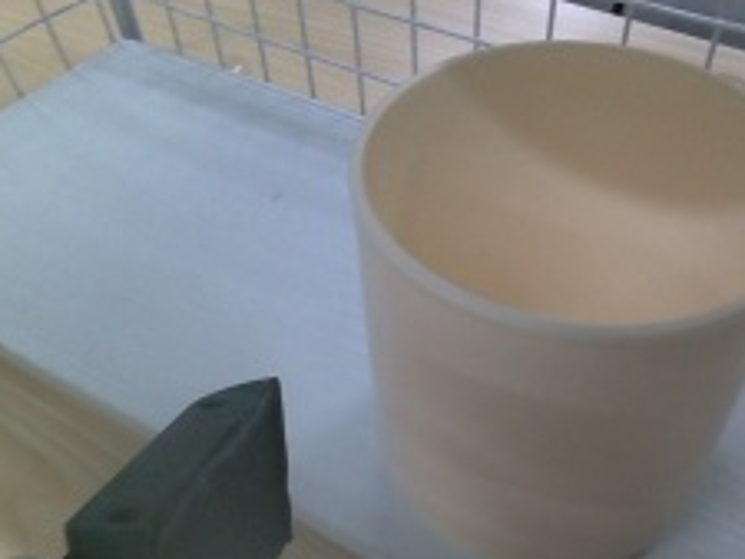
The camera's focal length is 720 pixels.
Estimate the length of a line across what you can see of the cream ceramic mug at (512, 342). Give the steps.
Physical span ≈ 11.0 cm
Edges: (427, 518), (653, 54)
Apparent span = √((653 − 427)² + (518 − 54)²) = 516 px
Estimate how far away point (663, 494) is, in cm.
14.5
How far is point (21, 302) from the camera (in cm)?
22.7
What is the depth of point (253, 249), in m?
0.244
